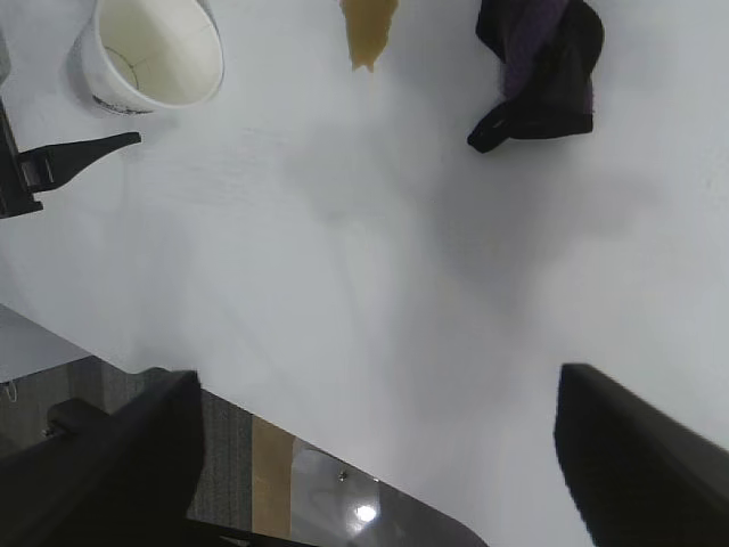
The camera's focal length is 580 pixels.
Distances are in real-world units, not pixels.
The Euclidean distance from the point at (312, 449) to the point at (204, 193) measures 20.6 cm.
Judging by eye, the point at (161, 29) is 33.0 cm from the camera.
Of the point at (597, 506) and the point at (312, 449), the camera is farther from the point at (312, 449).
The point at (204, 193) sits 43.9 cm from the camera.
The point at (646, 150) sits 27.2 cm from the camera.
Between the point at (161, 29) and the point at (379, 418), the distance is 26.7 cm.
Along the camera's viewing axis, the point at (463, 113) is 31.7 cm out.
From the point at (597, 506) to the point at (463, 113) it is 24.6 cm.
